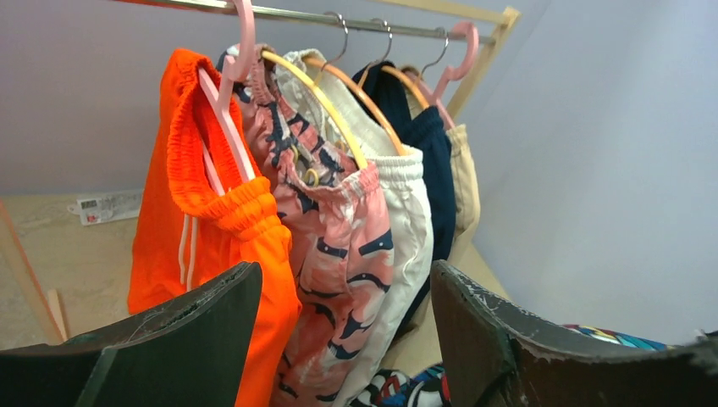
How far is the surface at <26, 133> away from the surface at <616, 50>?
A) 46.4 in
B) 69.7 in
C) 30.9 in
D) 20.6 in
A

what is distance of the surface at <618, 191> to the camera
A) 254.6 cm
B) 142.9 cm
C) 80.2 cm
C

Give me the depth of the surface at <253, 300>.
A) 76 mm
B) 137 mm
B

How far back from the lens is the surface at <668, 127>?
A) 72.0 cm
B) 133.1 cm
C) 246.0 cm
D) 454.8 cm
A

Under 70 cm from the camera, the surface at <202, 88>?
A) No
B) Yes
B

